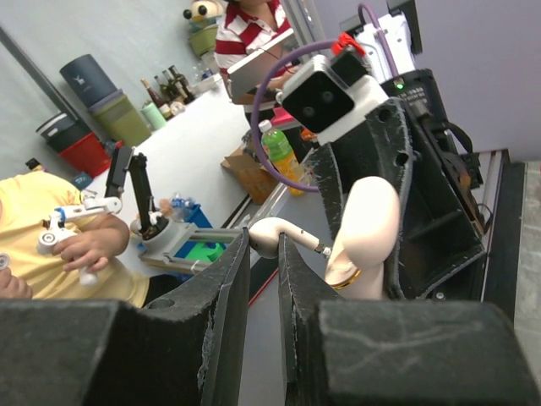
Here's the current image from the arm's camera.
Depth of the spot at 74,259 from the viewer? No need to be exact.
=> 0.72 meters
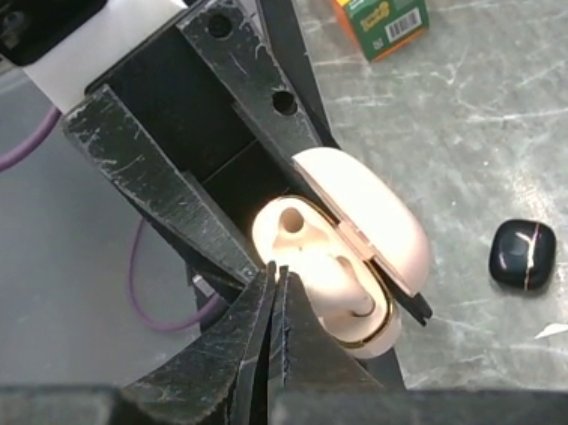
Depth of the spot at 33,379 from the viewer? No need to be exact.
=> 0.57 meters
